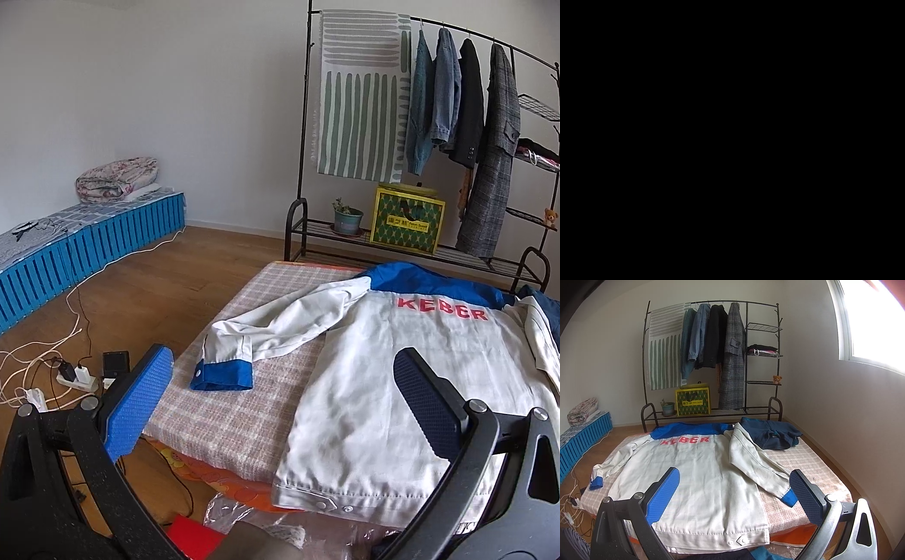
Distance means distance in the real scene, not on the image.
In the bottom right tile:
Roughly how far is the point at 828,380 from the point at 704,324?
118.9cm

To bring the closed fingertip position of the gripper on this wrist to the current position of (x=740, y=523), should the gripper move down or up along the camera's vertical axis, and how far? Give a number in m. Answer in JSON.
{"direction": "down", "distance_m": 0.204}

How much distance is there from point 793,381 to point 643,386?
192.9 centimetres

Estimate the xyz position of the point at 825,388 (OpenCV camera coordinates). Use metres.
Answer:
(0.884, -0.387, 1.003)

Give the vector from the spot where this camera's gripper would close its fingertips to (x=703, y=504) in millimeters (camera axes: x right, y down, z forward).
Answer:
(-88, 181, 203)

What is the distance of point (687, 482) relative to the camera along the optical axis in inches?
15.85

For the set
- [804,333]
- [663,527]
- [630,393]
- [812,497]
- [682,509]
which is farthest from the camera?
[630,393]

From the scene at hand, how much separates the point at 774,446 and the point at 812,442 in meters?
0.962

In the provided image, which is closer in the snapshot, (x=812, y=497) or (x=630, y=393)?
(x=812, y=497)

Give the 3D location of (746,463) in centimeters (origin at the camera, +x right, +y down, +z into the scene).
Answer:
(4.6, 12.8, 48.7)

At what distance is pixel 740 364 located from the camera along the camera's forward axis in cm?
107.3

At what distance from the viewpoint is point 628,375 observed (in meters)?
1.218

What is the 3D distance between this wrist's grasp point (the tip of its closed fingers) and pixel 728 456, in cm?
40.9

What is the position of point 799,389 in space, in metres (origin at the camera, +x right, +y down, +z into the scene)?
(0.804, -0.482, 1.427)

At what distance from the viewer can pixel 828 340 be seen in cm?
77.6

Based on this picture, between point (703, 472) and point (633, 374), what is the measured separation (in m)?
1.647

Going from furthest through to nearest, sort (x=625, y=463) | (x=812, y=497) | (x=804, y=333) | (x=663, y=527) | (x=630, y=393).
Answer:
(x=630, y=393)
(x=804, y=333)
(x=625, y=463)
(x=663, y=527)
(x=812, y=497)

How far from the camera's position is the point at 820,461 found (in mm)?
520

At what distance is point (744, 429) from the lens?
2.172ft

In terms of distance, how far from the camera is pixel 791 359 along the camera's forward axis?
1431 mm

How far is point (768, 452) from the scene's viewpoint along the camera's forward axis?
1.940ft

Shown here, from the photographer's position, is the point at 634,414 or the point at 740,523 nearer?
the point at 740,523

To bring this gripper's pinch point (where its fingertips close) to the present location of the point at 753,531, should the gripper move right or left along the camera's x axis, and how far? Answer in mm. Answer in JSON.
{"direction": "right", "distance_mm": 49}

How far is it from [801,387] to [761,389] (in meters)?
0.495

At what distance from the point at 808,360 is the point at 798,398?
507 millimetres

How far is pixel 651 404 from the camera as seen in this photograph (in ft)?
4.091
